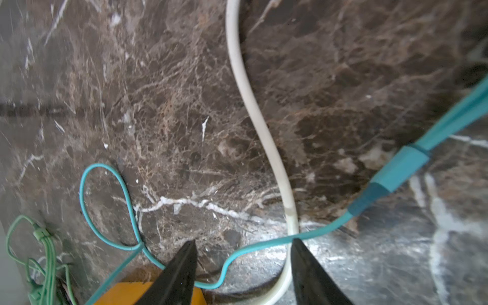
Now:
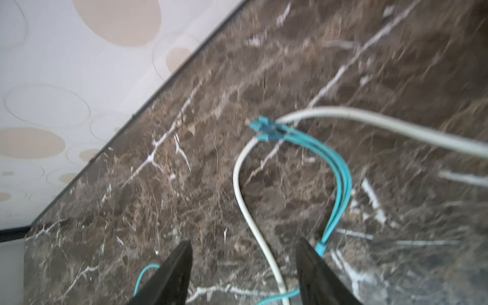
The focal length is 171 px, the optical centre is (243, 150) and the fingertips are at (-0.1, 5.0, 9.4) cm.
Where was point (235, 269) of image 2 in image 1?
[216, 181]
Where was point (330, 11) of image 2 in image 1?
out of view
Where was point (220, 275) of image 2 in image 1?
[193, 186]
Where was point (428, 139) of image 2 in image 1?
out of view
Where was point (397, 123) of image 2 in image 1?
out of view
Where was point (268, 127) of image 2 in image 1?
out of view
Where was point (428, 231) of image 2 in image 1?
out of view
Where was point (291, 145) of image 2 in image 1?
out of view
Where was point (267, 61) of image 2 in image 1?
out of view
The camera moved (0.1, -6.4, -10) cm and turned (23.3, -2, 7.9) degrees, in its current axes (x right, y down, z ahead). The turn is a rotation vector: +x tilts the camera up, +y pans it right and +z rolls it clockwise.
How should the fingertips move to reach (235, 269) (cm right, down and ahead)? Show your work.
Same point in image 1: (216, 181)
Lens distortion: small
Without the rotation = (216, 181) rotated by (-23.3, 2, -7.9) degrees = (228, 267)
Disparity in x = 228 - 235 = -7 px, too small to triangulate
Depth ~ 21.5 cm
Right of the camera ~ -1.1 cm
Down from the camera ~ 14.0 cm
From the fingertips = (right, down, depth) - fingertips = (-1.1, 14.0, 21.5) - (-0.1, 5.0, 9.4) = (-1.0, 9.0, 12.1) cm
Between the fingers? no
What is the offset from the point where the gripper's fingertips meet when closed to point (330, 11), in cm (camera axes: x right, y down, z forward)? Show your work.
Same point in image 1: out of view, so can't triangulate
Depth ~ 20.4 cm
Right of the camera ~ 10.3 cm
Down from the camera ~ -15.6 cm
From the fingertips = (right, down, depth) - fingertips = (10.3, -15.6, 20.4) - (-0.1, 5.0, 9.4) = (10.4, -20.6, 11.0) cm
Between the fingers? no
